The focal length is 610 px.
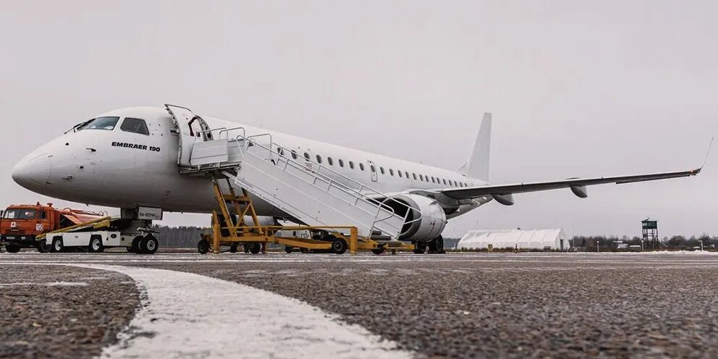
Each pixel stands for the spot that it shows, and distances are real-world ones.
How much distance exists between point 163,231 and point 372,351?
54599 mm

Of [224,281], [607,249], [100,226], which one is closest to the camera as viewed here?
[224,281]

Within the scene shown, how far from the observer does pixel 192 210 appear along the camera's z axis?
50.4ft

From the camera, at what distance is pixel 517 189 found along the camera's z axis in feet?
64.2

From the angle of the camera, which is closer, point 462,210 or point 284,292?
point 284,292

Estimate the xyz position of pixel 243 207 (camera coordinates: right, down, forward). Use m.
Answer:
(-3.09, 0.74, 16.23)

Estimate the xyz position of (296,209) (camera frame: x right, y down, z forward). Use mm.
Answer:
(-1450, 696, 14062)

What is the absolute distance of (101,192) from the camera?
12805 mm

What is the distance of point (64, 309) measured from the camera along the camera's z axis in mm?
2410

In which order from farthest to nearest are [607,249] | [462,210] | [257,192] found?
[607,249] → [462,210] → [257,192]

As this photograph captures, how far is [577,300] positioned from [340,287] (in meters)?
1.29

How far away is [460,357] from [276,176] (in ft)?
42.4

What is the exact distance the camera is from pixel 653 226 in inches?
2345

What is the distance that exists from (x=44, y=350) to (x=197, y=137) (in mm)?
13229

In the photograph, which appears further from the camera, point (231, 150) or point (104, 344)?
point (231, 150)

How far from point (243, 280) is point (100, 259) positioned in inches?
206

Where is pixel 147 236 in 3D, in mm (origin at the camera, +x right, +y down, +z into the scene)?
(-4824, 1295, 13836)

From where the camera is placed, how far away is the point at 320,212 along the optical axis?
45.6 ft

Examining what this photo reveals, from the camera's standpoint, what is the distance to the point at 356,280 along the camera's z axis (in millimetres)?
4133

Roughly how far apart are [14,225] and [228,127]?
11528mm

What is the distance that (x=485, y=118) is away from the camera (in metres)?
30.6

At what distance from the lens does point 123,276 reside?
449 cm

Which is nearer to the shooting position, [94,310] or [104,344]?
[104,344]
